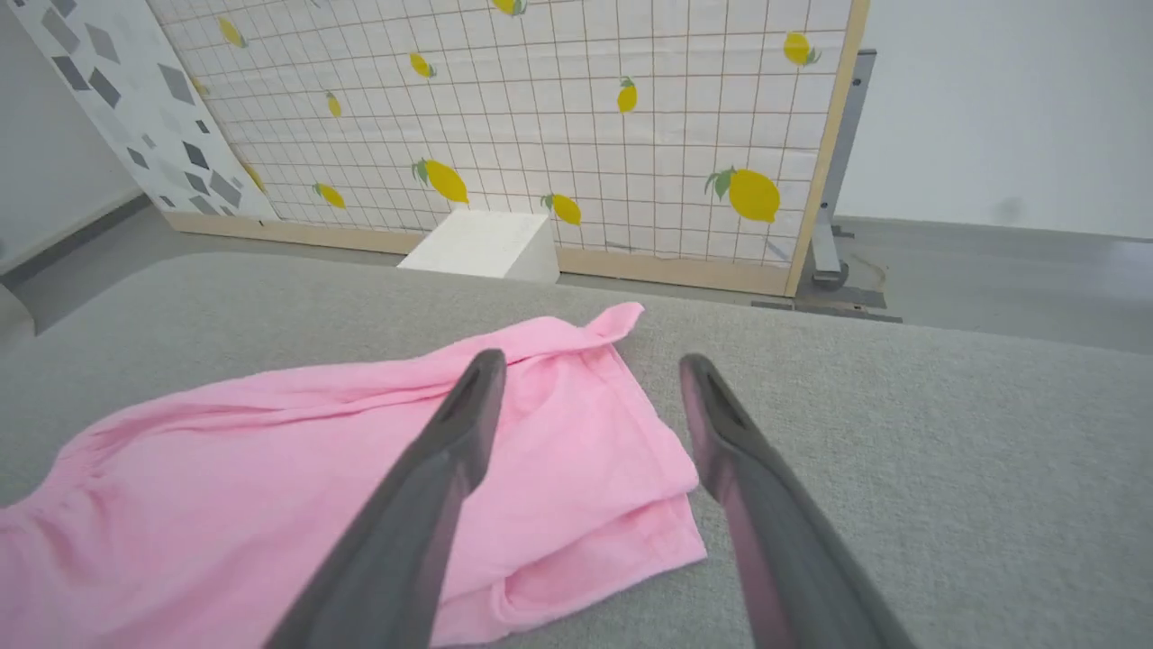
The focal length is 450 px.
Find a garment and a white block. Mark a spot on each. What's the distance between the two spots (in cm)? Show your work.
Garment: pixel (576, 451), depth ~ 21.1 cm
White block: pixel (481, 246), depth ~ 82.9 cm
Difference across the image ~ 27.1 cm
Depth difference = 82.9 - 21.1 = 61.8 cm
Distance = sqrt(difference across the image**2 + depth difference**2) = sqrt(27.1**2 + 61.8**2) = 67.5 cm
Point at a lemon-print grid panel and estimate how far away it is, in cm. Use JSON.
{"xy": [576, 109], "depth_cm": 72.9}
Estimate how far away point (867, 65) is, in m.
0.605
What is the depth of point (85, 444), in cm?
22.8
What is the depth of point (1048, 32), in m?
0.563
